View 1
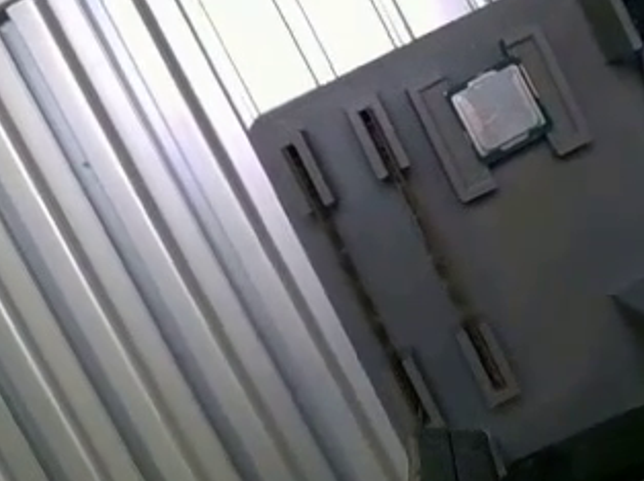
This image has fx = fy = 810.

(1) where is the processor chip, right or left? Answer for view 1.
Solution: right
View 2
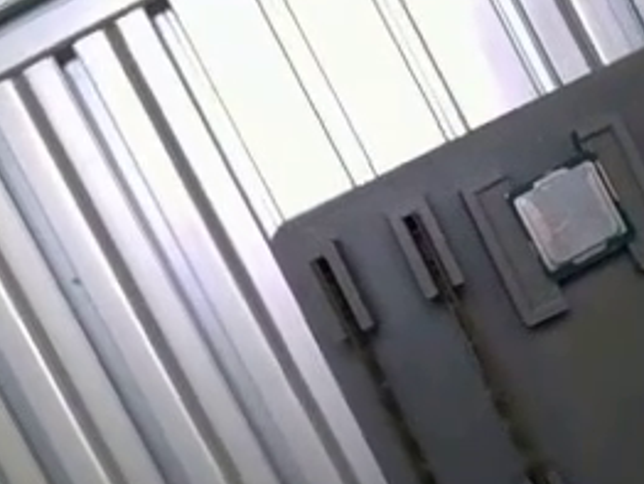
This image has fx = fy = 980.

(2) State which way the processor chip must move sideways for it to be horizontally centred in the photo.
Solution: left
